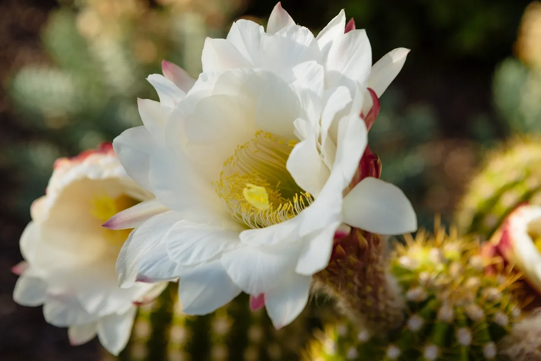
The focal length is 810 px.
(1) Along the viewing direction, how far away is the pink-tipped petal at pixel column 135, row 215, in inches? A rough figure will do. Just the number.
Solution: 17
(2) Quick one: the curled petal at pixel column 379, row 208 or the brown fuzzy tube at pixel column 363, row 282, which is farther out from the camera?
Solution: brown fuzzy tube
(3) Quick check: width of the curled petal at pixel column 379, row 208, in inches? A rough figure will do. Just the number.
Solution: 1
